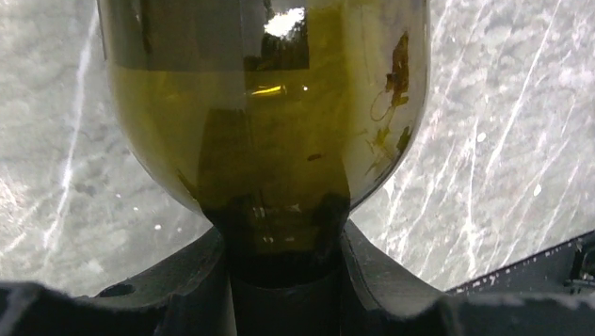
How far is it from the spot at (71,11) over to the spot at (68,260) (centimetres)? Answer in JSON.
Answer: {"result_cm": 11.2}
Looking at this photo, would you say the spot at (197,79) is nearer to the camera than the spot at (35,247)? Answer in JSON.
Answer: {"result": true}
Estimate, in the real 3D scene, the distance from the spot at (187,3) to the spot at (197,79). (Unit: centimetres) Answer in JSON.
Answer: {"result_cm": 1.3}
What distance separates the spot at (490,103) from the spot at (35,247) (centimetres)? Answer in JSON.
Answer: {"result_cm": 29.4}
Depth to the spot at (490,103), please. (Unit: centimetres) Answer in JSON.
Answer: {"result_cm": 29.3}
